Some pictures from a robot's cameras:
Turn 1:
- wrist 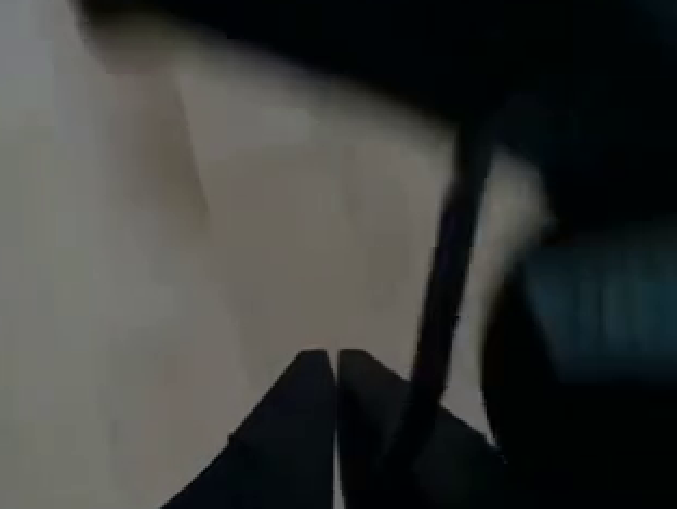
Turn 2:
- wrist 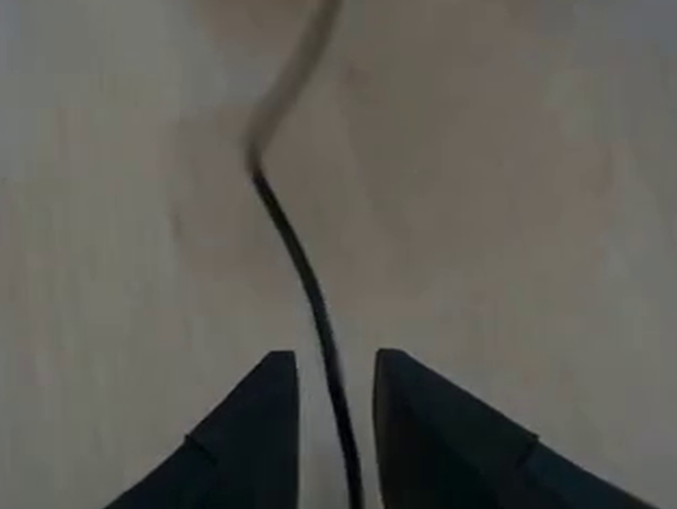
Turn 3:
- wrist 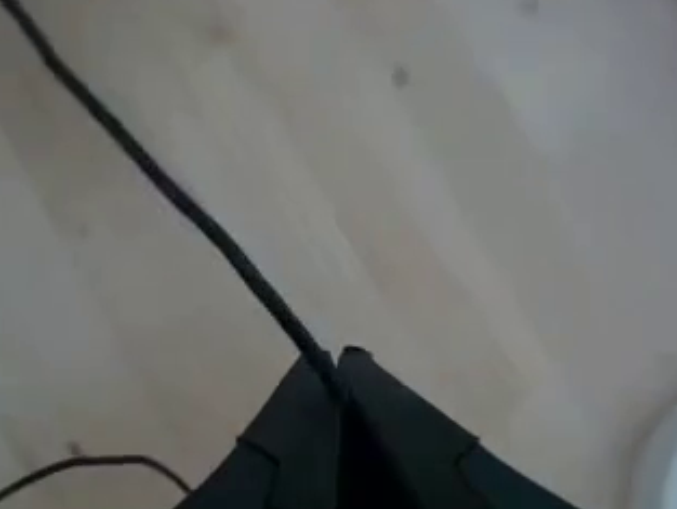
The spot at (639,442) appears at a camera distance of 0.265 m.
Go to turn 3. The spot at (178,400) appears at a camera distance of 0.214 m.
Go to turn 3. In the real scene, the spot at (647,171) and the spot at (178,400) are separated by 0.205 m, point to point.
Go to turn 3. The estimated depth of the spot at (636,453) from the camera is 0.264 m.
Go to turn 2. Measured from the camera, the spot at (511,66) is 0.164 m away.
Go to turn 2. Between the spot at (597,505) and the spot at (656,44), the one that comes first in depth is the spot at (597,505).
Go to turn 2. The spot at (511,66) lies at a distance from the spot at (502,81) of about 0.005 m.
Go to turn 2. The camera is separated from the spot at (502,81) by 0.162 m.
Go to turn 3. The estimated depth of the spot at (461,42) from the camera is 0.278 m.
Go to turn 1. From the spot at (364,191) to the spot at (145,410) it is 0.097 m.
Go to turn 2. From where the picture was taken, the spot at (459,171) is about 0.151 m away.
